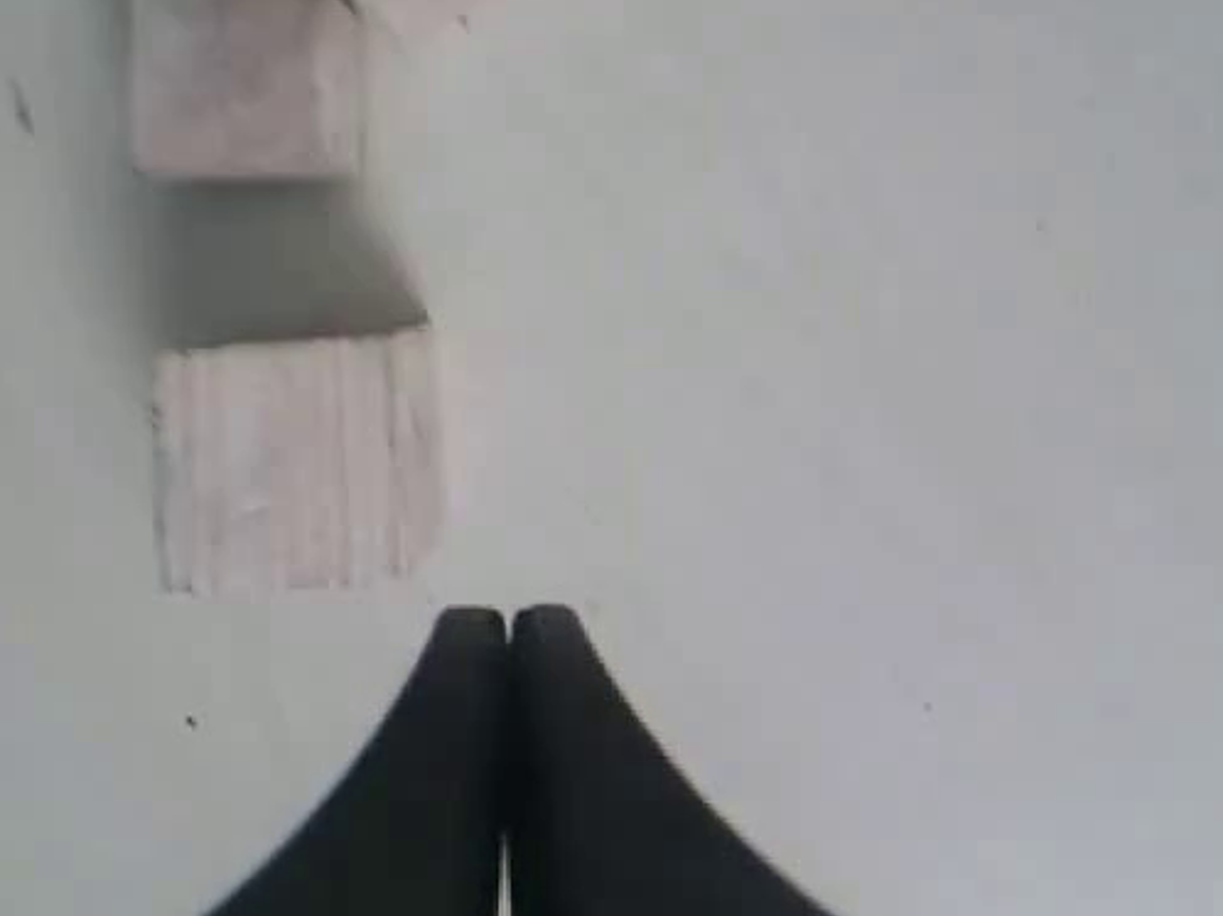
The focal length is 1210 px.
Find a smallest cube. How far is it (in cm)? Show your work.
Position in the image: (241, 79)
Edge pixels: (128, 81), (362, 81)
Apparent size = 362 - 128 = 234 px
Actual size: about 5.0 cm
Distance from the camera = focal length * actual size / apparent size = 1210 * 5.0 / 234 = 25.9 cm
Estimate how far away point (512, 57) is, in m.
0.275
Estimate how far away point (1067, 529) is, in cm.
27.0
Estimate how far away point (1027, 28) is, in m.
0.262
